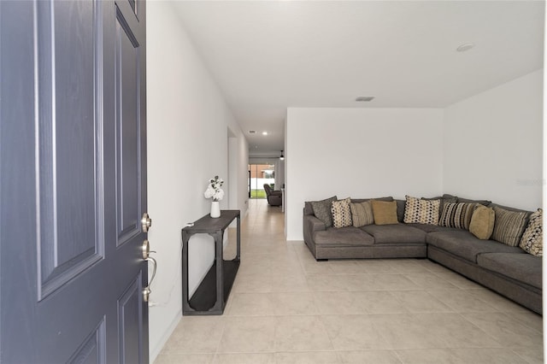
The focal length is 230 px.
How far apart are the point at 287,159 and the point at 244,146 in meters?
3.13

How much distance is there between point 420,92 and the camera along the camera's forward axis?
12.4 feet

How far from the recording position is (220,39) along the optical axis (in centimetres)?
230

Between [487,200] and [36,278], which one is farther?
[487,200]

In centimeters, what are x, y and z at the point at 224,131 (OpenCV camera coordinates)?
(-88, -91, 409)

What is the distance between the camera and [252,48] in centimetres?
245

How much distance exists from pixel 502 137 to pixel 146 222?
4.70 m

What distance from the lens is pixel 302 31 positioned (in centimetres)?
216

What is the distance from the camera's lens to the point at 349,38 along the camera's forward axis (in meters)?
2.28

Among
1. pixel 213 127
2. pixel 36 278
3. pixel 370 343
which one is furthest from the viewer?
pixel 213 127

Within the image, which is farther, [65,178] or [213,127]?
[213,127]

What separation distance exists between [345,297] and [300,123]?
3221mm

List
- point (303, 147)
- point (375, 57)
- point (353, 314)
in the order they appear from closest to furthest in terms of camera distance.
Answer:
point (353, 314), point (375, 57), point (303, 147)

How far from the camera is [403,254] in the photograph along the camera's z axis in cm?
363

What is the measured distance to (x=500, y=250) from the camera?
2715mm

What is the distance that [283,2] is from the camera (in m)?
1.82

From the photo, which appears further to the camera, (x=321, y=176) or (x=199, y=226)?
(x=321, y=176)

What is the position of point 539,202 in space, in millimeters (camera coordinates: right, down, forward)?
(3389, 256, 2914)

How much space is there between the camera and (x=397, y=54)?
2.58 meters

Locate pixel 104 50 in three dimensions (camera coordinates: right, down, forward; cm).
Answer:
(-51, -40, 69)

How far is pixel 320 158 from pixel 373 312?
2.96m

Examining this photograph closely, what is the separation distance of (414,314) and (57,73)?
2.91 meters

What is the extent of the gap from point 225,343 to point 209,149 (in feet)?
7.25
